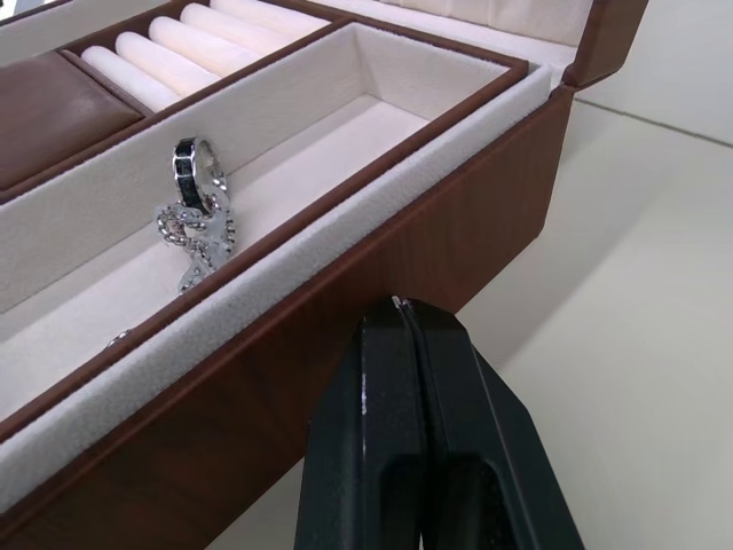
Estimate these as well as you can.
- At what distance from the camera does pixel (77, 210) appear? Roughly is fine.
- ~12 cm
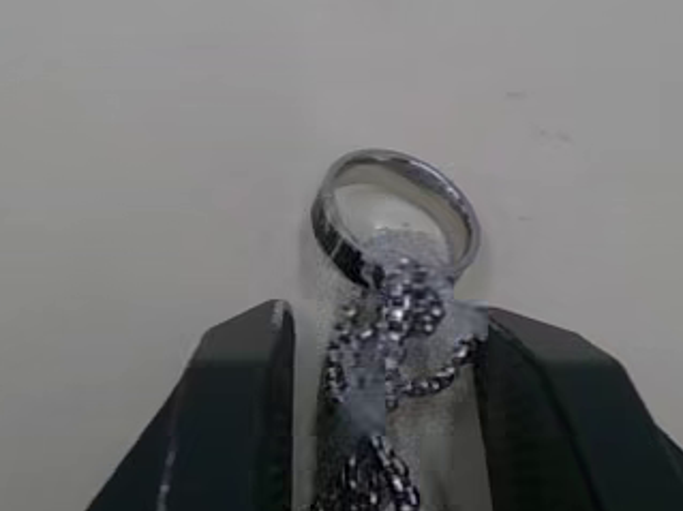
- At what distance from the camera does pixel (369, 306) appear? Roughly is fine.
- ~10 cm
